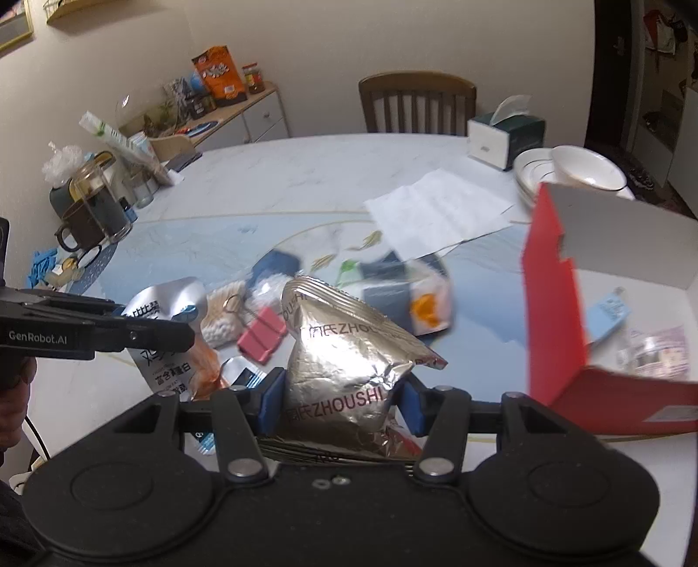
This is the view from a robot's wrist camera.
| distance from camera to point (149, 123) (mm) | 839 |
| point (536, 70) z distance from camera (mm) | 821 |
| point (76, 364) distance to camera (mm) | 351 |
